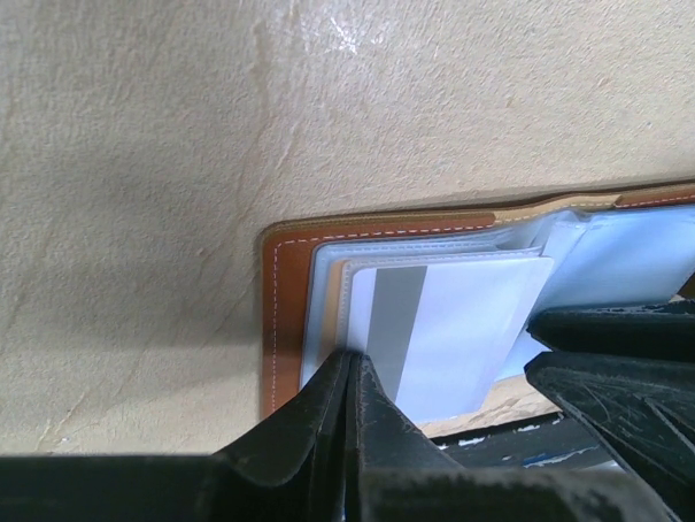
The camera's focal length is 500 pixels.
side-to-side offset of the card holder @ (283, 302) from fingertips 0.6 in to the left to line up with the card holder @ (283, 302).
